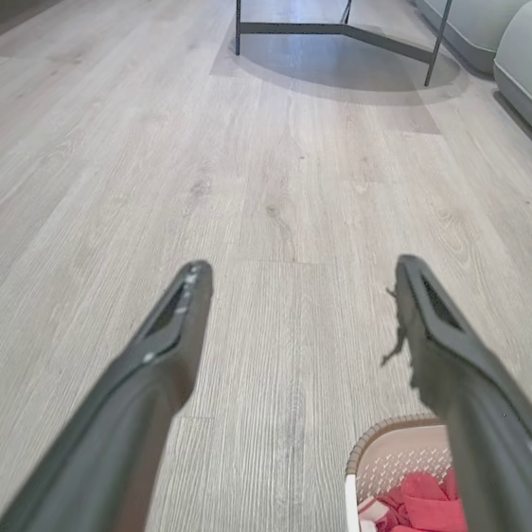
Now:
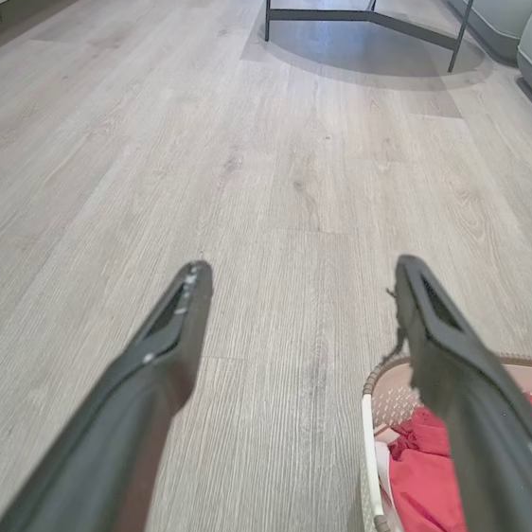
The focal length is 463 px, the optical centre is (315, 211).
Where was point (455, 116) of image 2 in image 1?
[434, 133]
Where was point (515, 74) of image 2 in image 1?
[492, 87]
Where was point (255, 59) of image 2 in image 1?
[225, 74]
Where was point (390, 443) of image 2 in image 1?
[378, 520]
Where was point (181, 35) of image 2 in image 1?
[147, 50]
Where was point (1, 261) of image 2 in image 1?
out of view
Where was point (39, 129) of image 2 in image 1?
out of view
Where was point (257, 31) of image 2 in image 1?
[228, 45]
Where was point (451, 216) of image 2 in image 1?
[434, 240]
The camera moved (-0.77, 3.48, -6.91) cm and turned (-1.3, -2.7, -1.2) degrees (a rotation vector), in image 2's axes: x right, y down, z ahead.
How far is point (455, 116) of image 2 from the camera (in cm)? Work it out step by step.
Match in image 1: (434, 133)
Lens distortion: small
Without the rotation = (434, 133) rotated by (1.3, 2.7, 1.2) degrees = (460, 124)
Shift in y = 124 − 116 = 8 px, too small to triangulate
Depth by eye ≈ 144.7 cm
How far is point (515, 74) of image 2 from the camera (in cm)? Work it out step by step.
Match in image 1: (492, 87)
Lens distortion: small
Without the rotation = (492, 87) rotated by (1.3, 2.7, 1.2) degrees = (521, 77)
Shift in x = 521 − 515 = 6 px, too small to triangulate
Depth by eye ≈ 183.9 cm
